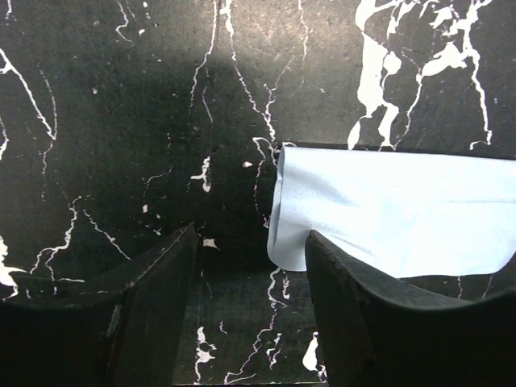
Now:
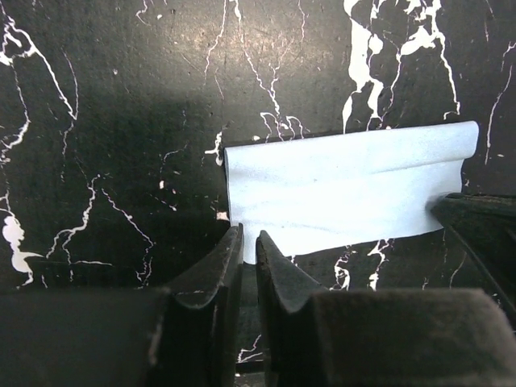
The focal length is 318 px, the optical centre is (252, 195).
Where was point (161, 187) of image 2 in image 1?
[145, 211]
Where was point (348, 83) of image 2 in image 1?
[356, 107]
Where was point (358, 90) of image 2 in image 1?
[368, 115]
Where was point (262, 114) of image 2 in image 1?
[255, 139]
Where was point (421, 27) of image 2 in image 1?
[450, 43]
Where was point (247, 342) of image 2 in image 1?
[234, 366]
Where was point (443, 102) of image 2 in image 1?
[471, 131]
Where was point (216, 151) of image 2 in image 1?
[203, 176]
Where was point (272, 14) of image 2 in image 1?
[269, 28]
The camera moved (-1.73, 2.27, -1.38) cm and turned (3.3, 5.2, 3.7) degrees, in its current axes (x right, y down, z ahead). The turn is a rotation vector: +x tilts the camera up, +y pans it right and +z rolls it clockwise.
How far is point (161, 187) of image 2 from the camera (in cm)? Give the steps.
Same point in image 1: (145, 211)
Lens distortion: small
Without the rotation = (145, 211) rotated by (-3.3, -5.2, -3.7) degrees = (113, 238)
Disparity in y = 238 - 187 = 51 px
Pixels from centre = 238 - 195 = 43 px
Depth = (focal length * move down - pixels from centre * move ahead) / disparity = (318 * 2.27 - 43 * (-1.38)) / 51 = (721.86 - (-59.34)) / 51 = 781.2 / 51 = 15.3 cm
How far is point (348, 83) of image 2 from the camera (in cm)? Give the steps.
Same point in image 1: (356, 107)
Lens distortion: small
Without the rotation = (356, 107) rotated by (-3.3, -5.2, -3.7) degrees = (319, 123)
Disparity in y = 123 - 83 = 40 px
Pixels from centre = 123 - 195 = -72 px
Depth = (focal length * move down - pixels from centre * move ahead) / disparity = (318 * 2.27 - (-72) * (-1.38)) / 40 = (721.86 - 99.36) / 40 = 622.5 / 40 = 15.6 cm
